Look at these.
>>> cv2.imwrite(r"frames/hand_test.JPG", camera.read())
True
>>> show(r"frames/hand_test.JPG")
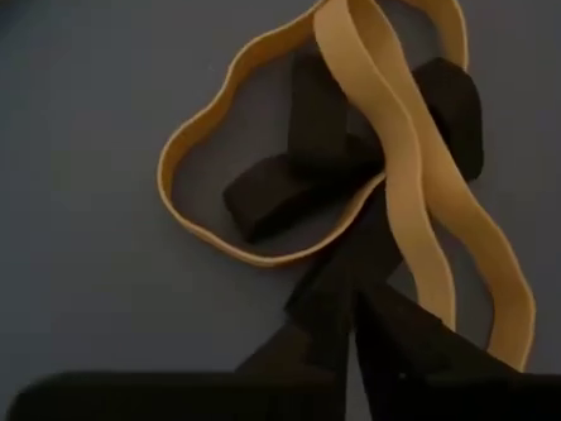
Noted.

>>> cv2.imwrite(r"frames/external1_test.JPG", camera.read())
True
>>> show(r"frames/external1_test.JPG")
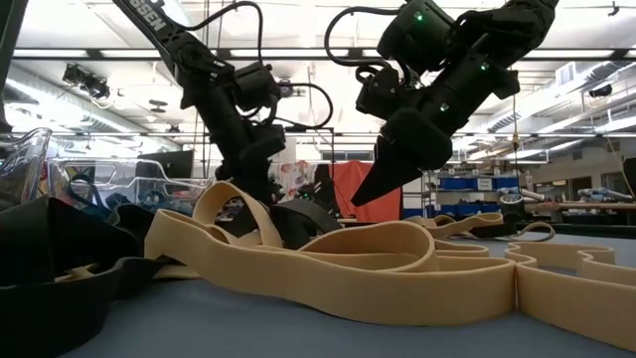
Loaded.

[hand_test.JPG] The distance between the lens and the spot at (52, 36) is eighteen centimetres.
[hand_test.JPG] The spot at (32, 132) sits seventeen centimetres from the camera.
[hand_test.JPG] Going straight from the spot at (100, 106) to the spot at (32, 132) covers three centimetres.
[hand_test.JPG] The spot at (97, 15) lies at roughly eighteen centimetres from the camera.
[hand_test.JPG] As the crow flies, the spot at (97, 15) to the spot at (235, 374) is nineteen centimetres.
